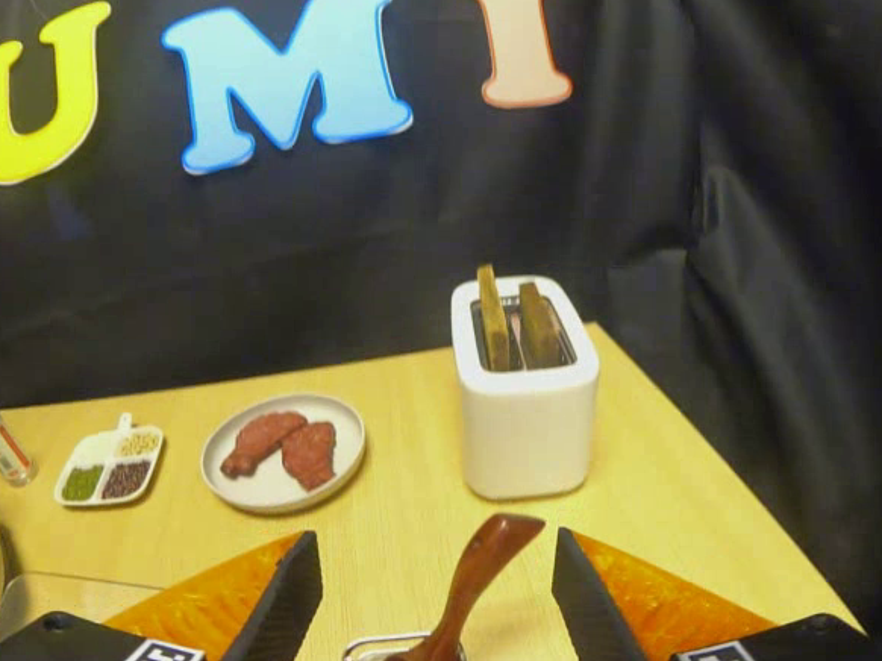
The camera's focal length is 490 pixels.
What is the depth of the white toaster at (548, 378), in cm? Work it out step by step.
Real span ≈ 11.3 cm
Edge pixels: (462, 386), (599, 374)
Apparent span = sqrt((599 - 462)^2 + (386 - 374)^2) = 138 px
Distance from the camera = focal length * real span / apparent span = 490 * 11.3 / 138 = 40.1 cm
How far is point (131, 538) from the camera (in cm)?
42.4
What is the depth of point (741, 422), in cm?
74.7
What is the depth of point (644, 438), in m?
0.502
